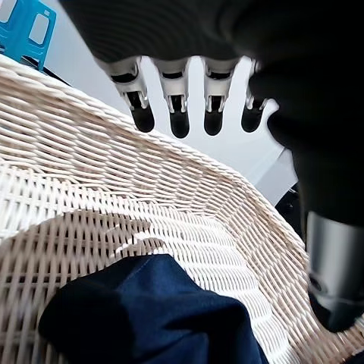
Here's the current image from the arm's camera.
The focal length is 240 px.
(1) Between the surface at (12, 123) and the surface at (19, 140), how far is it?
Solution: Roughly 0.012 m in a straight line.
(2) Between the surface at (146, 307) and the surface at (275, 131), how far is it?
Solution: Roughly 0.093 m in a straight line.
(3) Between the surface at (302, 258) and the surface at (172, 350), how far is it?
Solution: Roughly 0.199 m in a straight line.
(4) From the viewpoint of this shot, is the surface at (302, 258) under 0.2 m away?
Solution: No
(5) Order the surface at (320, 194) and the surface at (146, 307) by distance to the camera: which is closest?
Solution: The closer one is the surface at (320, 194).
(6) How far into the scene is the surface at (12, 123), counting from the camera?
Solution: Estimated at 0.163 m.
(7) What is the depth value of the surface at (172, 350)?
Solution: About 0.100 m from the camera.
(8) Checking: how far is the surface at (275, 131) from my camera right now?
Solution: That's 0.064 m.
